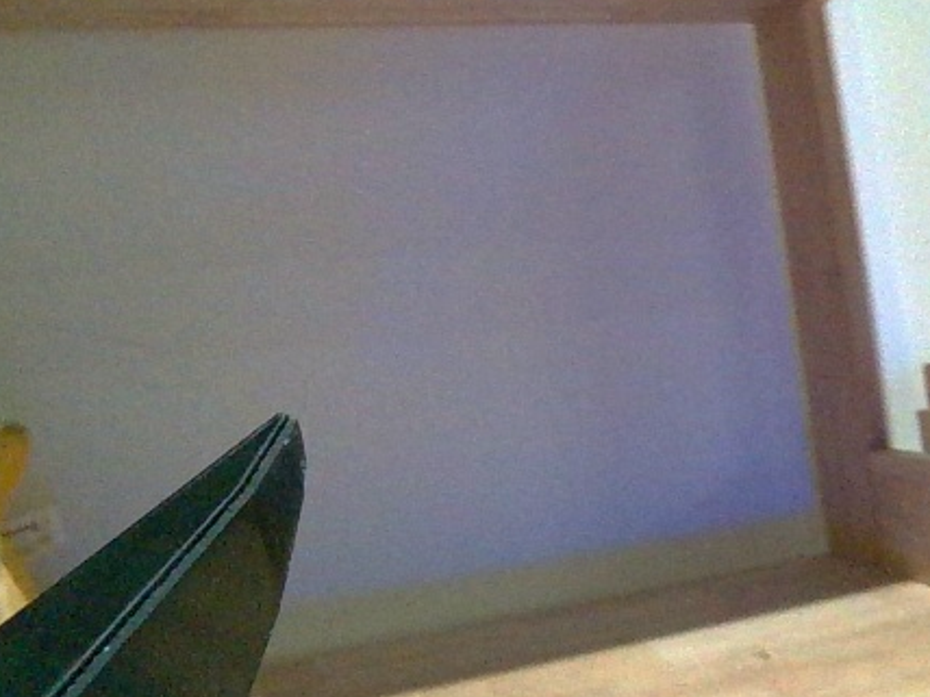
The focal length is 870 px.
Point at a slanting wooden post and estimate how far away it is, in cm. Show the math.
Pixel: (833, 320)
Edges: (790, 3), (866, 558)
Span in the image = sqrt((866 - 790)^2 + (558 - 3)^2) = 560 px
Physical span ≈ 38.8 cm
Depth = focal length * physical span / span in the image = 870 * 38.8 / 560 = 60.3 cm
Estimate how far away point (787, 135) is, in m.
0.629
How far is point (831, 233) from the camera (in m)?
0.602
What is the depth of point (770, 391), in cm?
63.6
